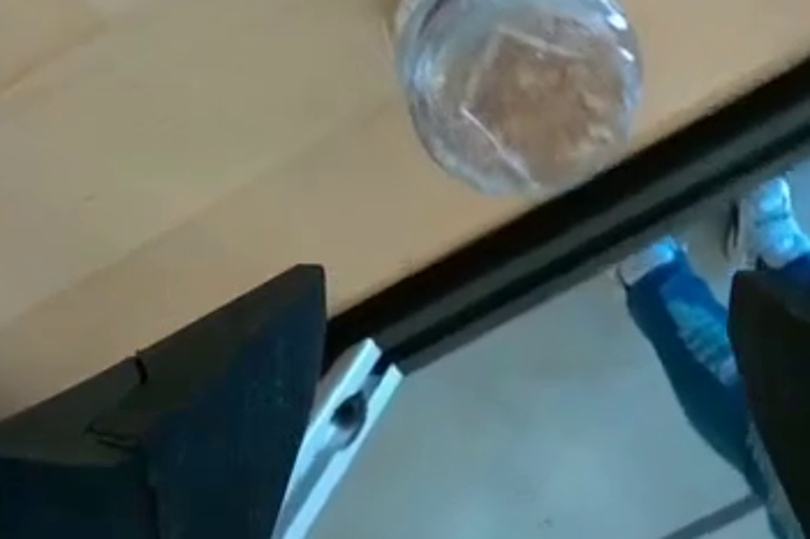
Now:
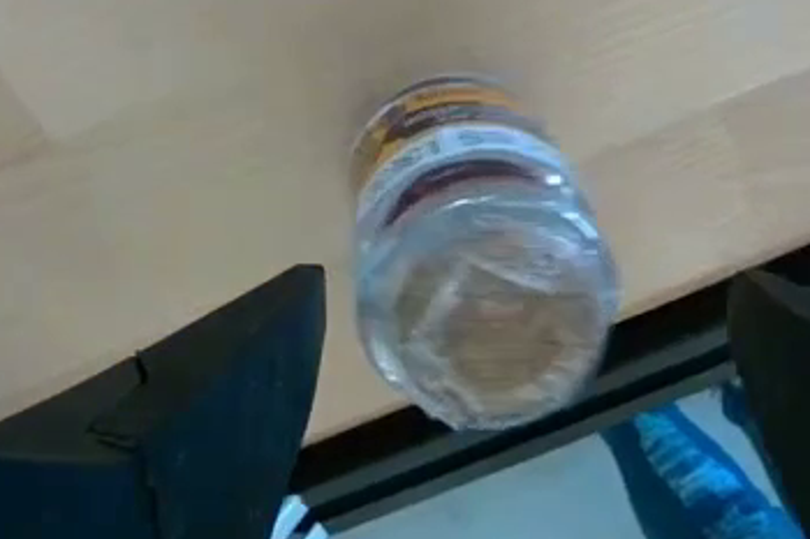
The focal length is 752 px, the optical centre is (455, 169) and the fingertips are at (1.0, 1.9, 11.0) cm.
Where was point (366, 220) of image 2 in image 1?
[406, 31]
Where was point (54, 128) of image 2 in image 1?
[104, 3]
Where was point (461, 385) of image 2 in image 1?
[510, 154]
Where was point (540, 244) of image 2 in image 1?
[568, 14]
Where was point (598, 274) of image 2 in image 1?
[623, 48]
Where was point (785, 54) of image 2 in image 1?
out of view
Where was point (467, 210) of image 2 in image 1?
out of view
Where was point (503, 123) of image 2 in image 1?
out of view
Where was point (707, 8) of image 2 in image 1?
out of view
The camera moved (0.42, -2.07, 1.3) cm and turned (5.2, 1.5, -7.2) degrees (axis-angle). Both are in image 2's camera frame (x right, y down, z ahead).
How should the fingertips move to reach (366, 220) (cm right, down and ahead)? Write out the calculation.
Match in image 1: (406, 31)
Lens distortion: small
Without the rotation = (406, 31) rotated by (-5.2, -1.5, 7.2) degrees = (400, 94)
Disparity in y = 94 − 220 = -126 px
Pixels from centre = 94 − 169 = -75 px
Depth = (focal length × move down − pixels from centre × move ahead) / disparity = (752 × (-2.07) − (-75) × 1.3) / (-126) = (-1556.64 − (-97.5)) / (-126) = -1459.14 / (-126) = 11.6 cm
Right of the camera = (x − centre x) × depth / focal length = (366 − 455) × 11.6 / 752 = -1.4 cm
Down from the camera = (y − centre y) × depth / focal length = (220 − 169) × 11.6 / 752 = 0.8 cm
Offset = (right, down, depth) − fingertips = (-1.4, 0.8, 11.6) − (1.0, 1.9, 11.0) = (-2.4, -1.1, 0.6) cm
Between the fingers? maybe
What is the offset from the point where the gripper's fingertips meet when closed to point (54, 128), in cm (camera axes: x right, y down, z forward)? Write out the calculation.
Match in image 1: (104, 3)
Lens distortion: small
Without the rotation = (104, 3) rotated by (-5.2, -1.5, 7.2) degrees = (106, 28)
Disparity in y = 28 − 128 = -100 px
Pixels from centre = 28 − 169 = -141 px
Depth = (focal length × move down − pixels from centre × move ahead) / disparity = (752 × (-2.07) − (-141) × 1.3) / (-100) = (-1556.64 − (-183.3)) / (-100) = -1373.34 / (-100) = 13.7 cm
Right of the camera = (x − centre x) × depth / focal length = (54 − 455) × 13.7 / 752 = -7.3 cm
Down from the camera = (y − centre y) × depth / focal length = (128 − 169) × 13.7 / 752 = -0.7 cm
Offset = (right, down, depth) − fingertips = (-7.3, -0.7, 13.7) − (1.0, 1.9, 11.0) = (-8.3, -2.6, 2.7) cm
Between the fingers? no
